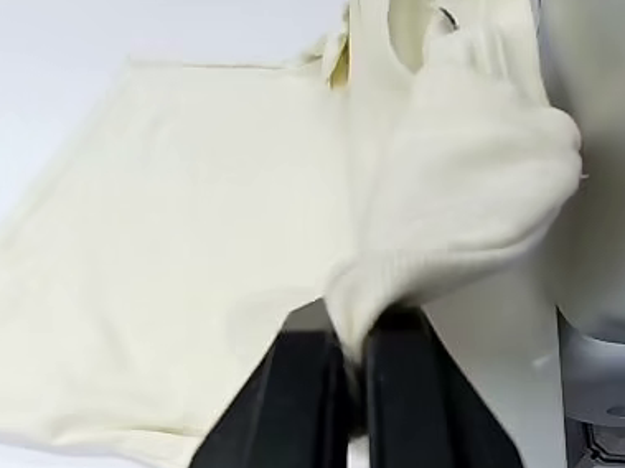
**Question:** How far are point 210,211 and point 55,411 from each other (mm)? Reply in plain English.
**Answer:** distance from point 210,211 to point 55,411 is roughly 146 millimetres

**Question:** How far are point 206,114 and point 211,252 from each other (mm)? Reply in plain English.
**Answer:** distance from point 206,114 to point 211,252 is roughly 147 millimetres

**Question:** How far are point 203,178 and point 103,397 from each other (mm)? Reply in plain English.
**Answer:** distance from point 203,178 to point 103,397 is roughly 163 millimetres

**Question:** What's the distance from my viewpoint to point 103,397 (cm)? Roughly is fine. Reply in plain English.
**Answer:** The depth of point 103,397 is 28 centimetres.

